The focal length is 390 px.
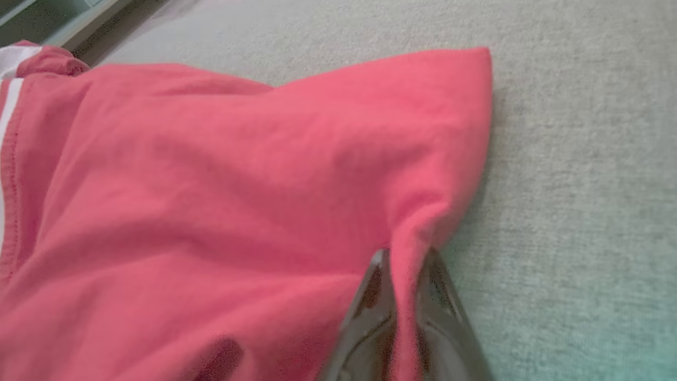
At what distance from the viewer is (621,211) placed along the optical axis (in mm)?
81

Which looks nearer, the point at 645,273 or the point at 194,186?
the point at 645,273

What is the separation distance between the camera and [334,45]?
20.3cm

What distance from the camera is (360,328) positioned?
0.233 ft

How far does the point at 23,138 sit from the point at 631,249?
20.9 cm

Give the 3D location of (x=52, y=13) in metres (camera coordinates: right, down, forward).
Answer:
(-1.246, -0.771, 1.931)

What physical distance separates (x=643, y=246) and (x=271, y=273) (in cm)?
8.9

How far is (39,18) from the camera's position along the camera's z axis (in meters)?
1.901

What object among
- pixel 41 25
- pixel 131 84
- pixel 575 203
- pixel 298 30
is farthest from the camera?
pixel 41 25

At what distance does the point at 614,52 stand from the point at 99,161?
167 mm

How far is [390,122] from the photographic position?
104 millimetres

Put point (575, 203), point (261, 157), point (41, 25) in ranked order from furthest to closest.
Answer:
point (41, 25) > point (261, 157) > point (575, 203)

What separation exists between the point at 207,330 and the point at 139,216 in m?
0.040

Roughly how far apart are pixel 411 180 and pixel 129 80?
126 mm

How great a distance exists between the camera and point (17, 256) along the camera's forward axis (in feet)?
0.514

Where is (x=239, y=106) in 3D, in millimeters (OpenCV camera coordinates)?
(-29, -25, 126)

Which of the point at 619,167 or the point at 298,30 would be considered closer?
the point at 619,167

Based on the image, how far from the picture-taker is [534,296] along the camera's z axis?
7.9cm

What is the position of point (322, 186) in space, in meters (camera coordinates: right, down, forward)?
(-0.004, -0.001, 0.102)

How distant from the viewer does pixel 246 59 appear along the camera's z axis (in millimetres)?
242

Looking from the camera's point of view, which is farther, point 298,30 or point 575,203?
point 298,30

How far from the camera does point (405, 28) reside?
0.605 ft

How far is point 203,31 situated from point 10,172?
0.209 meters
